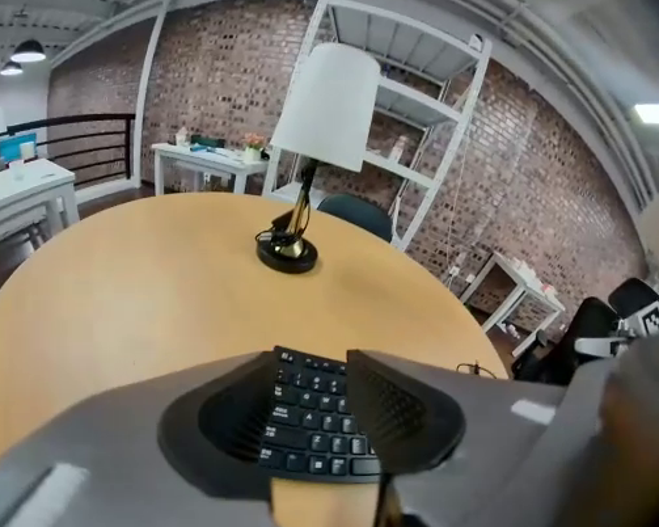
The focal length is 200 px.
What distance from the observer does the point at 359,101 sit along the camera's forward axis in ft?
0.749

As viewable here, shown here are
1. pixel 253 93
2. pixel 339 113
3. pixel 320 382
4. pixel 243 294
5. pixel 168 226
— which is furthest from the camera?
pixel 253 93

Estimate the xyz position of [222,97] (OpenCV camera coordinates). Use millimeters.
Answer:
(-989, -1595, 1356)

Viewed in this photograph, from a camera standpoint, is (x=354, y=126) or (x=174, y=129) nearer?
(x=354, y=126)

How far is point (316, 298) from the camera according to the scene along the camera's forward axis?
1.110ft

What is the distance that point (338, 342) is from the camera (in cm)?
27.6

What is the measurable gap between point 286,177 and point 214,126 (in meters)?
0.944

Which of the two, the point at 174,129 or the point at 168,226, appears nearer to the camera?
the point at 168,226

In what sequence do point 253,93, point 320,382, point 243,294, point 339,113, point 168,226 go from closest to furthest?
point 320,382, point 339,113, point 243,294, point 168,226, point 253,93

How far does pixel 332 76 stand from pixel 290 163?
1.602 m

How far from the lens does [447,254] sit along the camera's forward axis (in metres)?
1.842

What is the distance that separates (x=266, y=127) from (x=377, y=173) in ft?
3.570

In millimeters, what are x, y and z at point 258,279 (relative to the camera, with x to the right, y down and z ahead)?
(-120, 29, 322)

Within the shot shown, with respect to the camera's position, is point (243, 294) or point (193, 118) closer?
point (243, 294)

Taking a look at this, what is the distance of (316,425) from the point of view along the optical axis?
16.0 cm

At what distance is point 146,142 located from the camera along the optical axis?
5.166 feet

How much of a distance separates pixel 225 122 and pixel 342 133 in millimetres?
1986

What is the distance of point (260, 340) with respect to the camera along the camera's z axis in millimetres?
233

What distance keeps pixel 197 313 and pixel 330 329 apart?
0.191m

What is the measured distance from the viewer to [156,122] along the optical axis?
1.457m

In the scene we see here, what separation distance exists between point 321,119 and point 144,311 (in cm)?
34.6

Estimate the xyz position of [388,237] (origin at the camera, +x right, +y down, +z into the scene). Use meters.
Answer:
(0.309, -0.132, 1.018)

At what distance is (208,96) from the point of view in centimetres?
134.3
